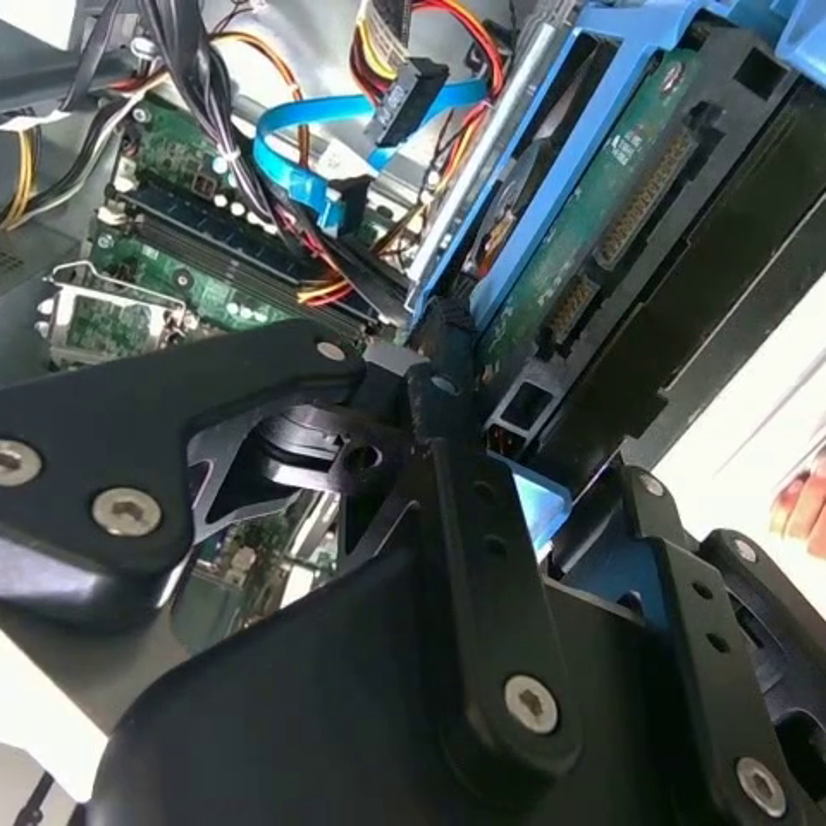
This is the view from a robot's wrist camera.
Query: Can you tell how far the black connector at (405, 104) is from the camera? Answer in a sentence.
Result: From the viewpoint of this photo, the black connector at (405, 104) is 17.0 centimeters away.
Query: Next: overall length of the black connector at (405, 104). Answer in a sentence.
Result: Measured along its longest side, the black connector at (405, 104) is about 2.4 centimeters.
